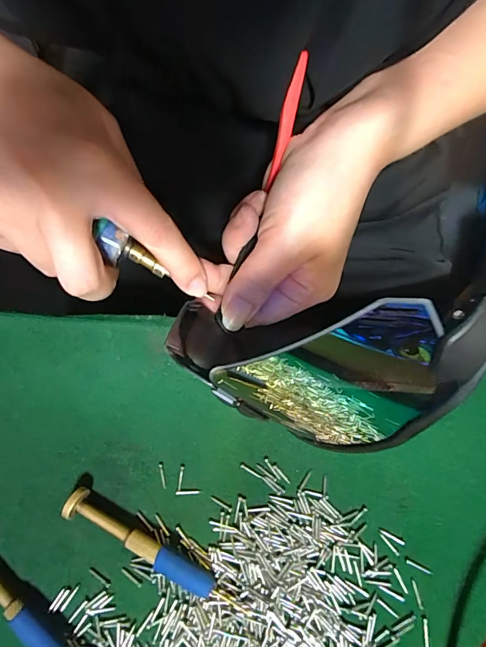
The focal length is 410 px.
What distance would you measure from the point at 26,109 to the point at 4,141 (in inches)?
0.67

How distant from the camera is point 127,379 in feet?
0.727

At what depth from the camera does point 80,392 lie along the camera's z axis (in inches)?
8.61

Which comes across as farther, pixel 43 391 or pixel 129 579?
pixel 43 391

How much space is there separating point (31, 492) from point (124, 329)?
97mm

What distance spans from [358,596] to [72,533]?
0.464 ft

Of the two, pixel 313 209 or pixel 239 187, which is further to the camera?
pixel 239 187

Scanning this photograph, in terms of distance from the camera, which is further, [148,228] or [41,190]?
[148,228]

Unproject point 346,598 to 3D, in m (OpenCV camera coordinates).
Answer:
(0.048, 0.129, 0.186)

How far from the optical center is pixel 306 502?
0.200 meters

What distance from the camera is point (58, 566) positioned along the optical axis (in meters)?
0.191

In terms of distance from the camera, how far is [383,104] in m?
0.202

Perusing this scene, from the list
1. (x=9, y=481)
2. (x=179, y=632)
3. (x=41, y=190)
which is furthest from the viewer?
(x=9, y=481)

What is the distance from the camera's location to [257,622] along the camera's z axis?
0.181 metres

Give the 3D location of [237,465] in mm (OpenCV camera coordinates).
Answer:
(-3, 74, 208)

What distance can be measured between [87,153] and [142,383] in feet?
0.379

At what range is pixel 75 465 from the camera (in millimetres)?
207

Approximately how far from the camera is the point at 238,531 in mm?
195

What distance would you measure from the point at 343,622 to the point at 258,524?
5.6 centimetres

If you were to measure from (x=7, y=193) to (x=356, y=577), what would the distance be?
22.5 centimetres

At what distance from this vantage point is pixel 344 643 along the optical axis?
0.586 feet

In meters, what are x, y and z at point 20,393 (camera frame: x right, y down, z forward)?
(-0.122, 0.039, 0.219)

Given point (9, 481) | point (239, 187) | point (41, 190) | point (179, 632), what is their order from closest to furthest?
point (41, 190), point (179, 632), point (9, 481), point (239, 187)
